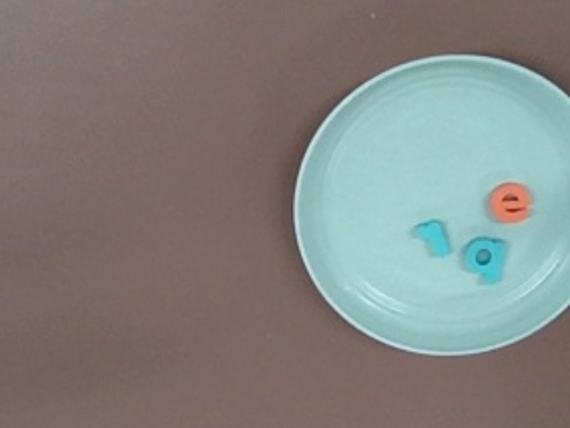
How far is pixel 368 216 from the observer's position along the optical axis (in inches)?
20.13

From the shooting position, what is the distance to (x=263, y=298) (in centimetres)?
54.5

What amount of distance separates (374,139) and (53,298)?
25.8 cm

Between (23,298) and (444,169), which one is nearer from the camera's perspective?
(444,169)

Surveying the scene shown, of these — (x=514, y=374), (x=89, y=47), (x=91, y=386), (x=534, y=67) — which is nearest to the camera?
(x=534, y=67)

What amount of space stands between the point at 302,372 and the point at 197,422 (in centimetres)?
9.4

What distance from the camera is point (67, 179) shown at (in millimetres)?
535

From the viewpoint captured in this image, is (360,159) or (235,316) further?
(235,316)

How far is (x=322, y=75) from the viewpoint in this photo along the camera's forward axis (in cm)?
49.1

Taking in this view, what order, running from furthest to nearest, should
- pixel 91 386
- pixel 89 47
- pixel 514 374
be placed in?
pixel 91 386 > pixel 514 374 > pixel 89 47

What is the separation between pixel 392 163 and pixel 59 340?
278mm

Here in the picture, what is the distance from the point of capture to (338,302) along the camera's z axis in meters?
0.515

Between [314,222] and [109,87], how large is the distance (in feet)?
0.515

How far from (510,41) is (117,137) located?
0.257m

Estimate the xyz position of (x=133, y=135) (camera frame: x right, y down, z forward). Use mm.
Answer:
(-98, -50, 520)

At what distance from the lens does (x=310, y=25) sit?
482mm

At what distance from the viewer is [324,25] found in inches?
18.95

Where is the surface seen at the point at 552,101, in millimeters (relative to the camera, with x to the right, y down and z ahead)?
(160, -67, 461)

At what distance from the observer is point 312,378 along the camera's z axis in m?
0.562

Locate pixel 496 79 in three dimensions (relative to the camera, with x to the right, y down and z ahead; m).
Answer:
(0.128, -0.080, 0.466)

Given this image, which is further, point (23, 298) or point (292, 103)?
point (23, 298)

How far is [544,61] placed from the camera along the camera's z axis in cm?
47.0

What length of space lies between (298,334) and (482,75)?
218mm
